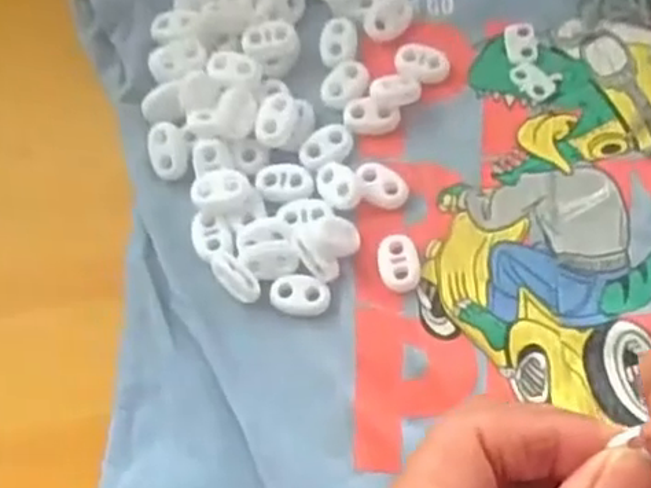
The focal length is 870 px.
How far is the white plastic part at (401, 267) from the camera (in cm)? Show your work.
Opposite edges: (398, 234), (399, 293)
True size ≈ 2.2 cm
Size in the image = √((399 − 398)² + (293 − 234)²) = 59 px
Distance = focal length × true size ÷ size in the image = 870 × 2.2 ÷ 59 = 32.4 cm
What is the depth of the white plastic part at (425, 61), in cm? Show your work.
Opposite edges: (396, 52), (449, 75)
True size ≈ 2.3 cm
Size in the image = √((449 − 396)² + (75 − 52)²) = 58 px
Distance = focal length × true size ÷ size in the image = 870 × 2.3 ÷ 58 = 34.5 cm
